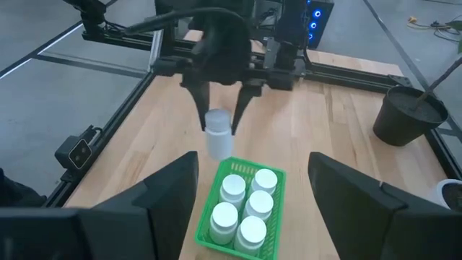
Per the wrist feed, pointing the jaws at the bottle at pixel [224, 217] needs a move down.
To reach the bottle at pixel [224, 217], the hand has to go left.
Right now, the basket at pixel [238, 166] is 0.314 m from the gripper tips.
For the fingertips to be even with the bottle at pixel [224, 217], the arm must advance 0.164 m.
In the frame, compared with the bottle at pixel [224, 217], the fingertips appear higher.
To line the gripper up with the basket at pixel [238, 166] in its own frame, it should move 0.003 m to the right and 0.154 m down.
